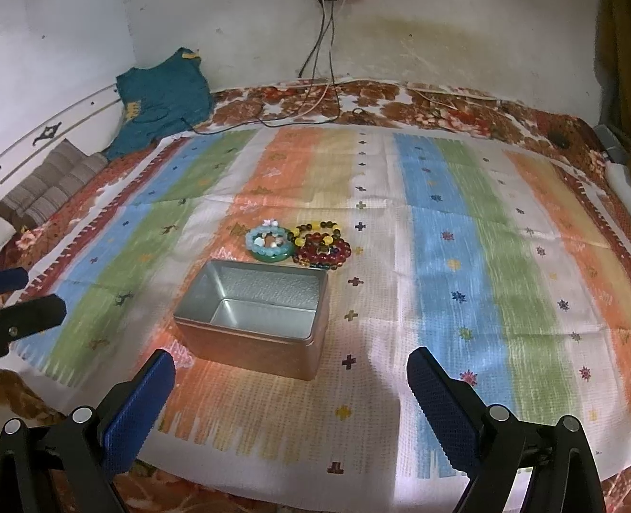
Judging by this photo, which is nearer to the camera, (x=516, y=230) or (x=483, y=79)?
(x=516, y=230)

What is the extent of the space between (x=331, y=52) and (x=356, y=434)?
3.824 ft

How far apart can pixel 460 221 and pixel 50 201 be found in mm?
1000

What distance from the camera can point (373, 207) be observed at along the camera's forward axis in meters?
0.481

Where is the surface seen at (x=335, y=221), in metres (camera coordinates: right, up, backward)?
(0.032, 0.055, -0.464)

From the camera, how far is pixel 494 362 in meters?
0.271

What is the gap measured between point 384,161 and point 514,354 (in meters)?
0.473

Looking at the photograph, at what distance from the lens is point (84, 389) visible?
0.238 metres

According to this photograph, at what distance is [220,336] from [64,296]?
0.345m

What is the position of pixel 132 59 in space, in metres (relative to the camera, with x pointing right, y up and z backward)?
(-0.838, 0.959, -0.952)

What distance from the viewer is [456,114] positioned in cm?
81.9

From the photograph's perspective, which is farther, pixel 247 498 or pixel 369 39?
pixel 369 39

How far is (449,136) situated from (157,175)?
809 millimetres

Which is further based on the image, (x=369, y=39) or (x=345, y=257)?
(x=369, y=39)

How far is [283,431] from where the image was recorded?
22.9cm

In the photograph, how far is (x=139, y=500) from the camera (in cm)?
14.5

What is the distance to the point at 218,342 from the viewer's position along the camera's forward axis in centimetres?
26.1

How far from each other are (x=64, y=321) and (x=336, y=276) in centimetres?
41.8

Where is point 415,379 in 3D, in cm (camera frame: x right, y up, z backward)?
(4.1, -4.8, -10.5)

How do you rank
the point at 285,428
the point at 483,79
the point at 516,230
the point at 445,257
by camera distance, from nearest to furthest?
the point at 285,428 < the point at 445,257 < the point at 516,230 < the point at 483,79

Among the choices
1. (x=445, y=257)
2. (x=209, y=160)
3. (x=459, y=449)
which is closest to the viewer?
(x=459, y=449)

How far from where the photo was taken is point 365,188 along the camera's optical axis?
0.530m

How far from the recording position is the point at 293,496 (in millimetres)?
174
